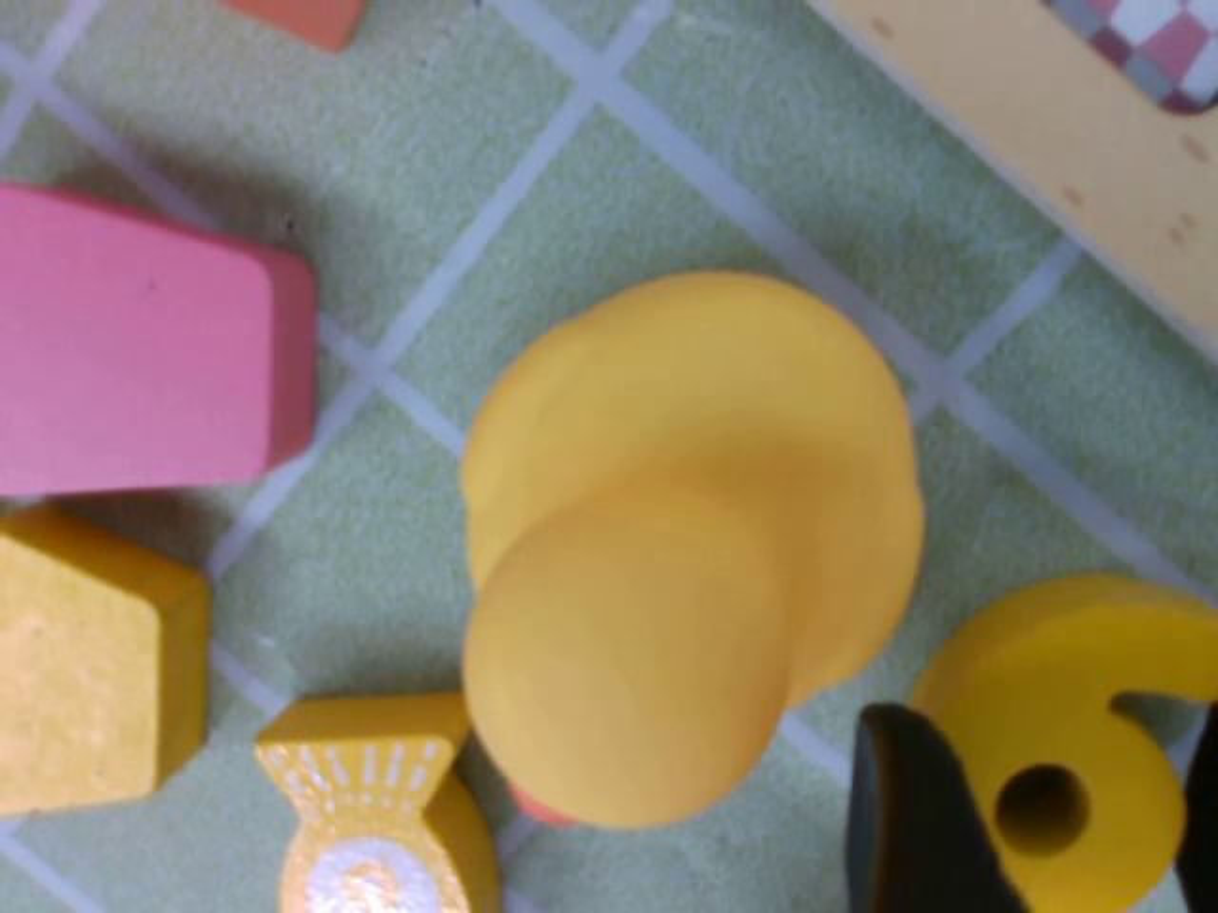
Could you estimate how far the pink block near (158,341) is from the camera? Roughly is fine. 12cm
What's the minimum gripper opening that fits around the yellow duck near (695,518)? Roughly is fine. 5cm
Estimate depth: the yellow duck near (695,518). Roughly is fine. 10cm
